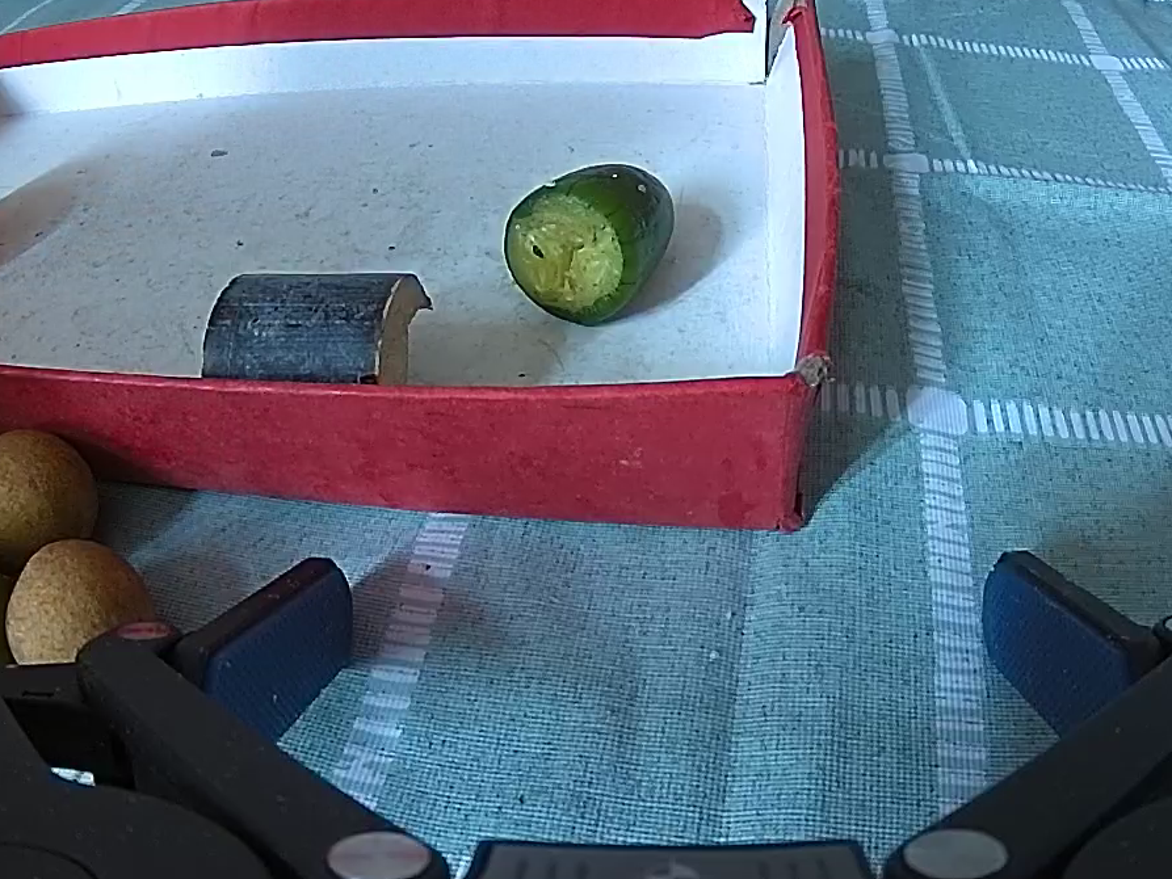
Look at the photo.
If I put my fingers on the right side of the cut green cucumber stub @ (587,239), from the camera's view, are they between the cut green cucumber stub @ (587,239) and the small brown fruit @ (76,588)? no
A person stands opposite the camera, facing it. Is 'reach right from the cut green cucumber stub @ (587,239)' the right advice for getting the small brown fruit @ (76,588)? yes
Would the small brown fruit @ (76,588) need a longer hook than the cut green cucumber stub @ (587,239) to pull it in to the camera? no
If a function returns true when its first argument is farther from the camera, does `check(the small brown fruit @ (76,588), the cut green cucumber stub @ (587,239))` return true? no
